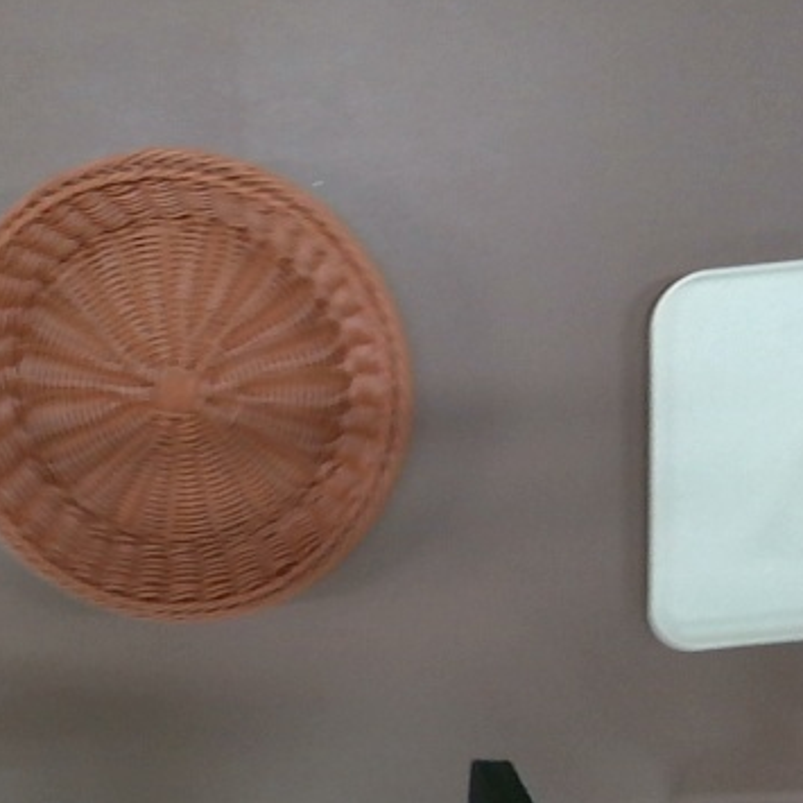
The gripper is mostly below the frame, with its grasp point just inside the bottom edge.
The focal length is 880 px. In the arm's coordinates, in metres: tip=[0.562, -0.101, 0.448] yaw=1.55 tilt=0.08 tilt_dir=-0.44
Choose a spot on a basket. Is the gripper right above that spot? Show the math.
Basket: pixel (173, 383)
Going straight down, the gripper lands at: (282, 412)
Offset right in the image ~ -0.071 m
Offset up in the image ~ 0.021 m
Image right, in the arm's axes = (cos(yaw), sin(yaw)) = (cos(1.55), sin(1.55)) = (0.021, 1.000)
Image up, in the arm's axes = (-sin(yaw), cos(yaw)) = (-1.000, 0.021)
Move = offset right * image right + offset up * image up = -0.071 * (0.021, 1.000) + 0.021 * (-1.000, 0.021) = (-0.022, -0.071) m
New position = tip + move = (0.562, -0.101) + (-0.022, -0.071) = (0.540, -0.172) m
Distance to move = sqrt((-0.022)**2 + (-0.071)**2) = 0.074 m
Lined up (within 0.02 m)? 0.074 >= 0.02, so no
